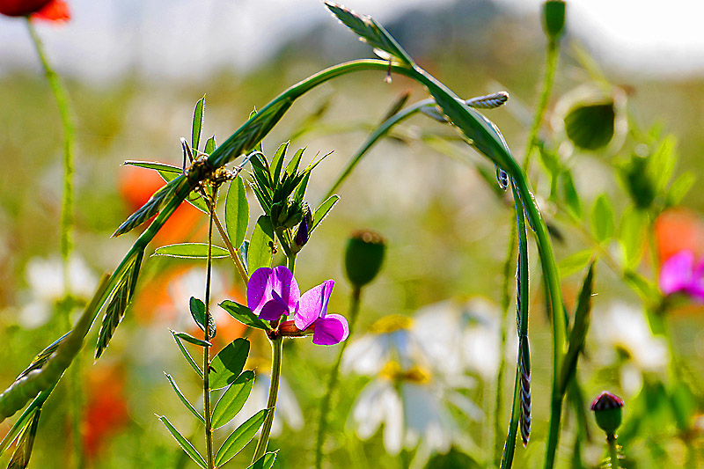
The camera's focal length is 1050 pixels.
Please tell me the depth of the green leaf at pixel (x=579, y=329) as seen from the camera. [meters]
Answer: Looks like 0.205 m.
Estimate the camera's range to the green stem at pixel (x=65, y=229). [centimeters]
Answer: 31.4 cm from the camera.
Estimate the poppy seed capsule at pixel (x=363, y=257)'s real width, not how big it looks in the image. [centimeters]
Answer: Maybe 1.2 cm.
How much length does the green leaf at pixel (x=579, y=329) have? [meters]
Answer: About 0.027 m.
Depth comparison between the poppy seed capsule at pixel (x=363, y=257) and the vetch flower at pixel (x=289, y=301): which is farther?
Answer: The poppy seed capsule is more distant.
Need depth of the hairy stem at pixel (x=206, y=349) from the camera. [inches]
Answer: Somewhere near 8.0 in.
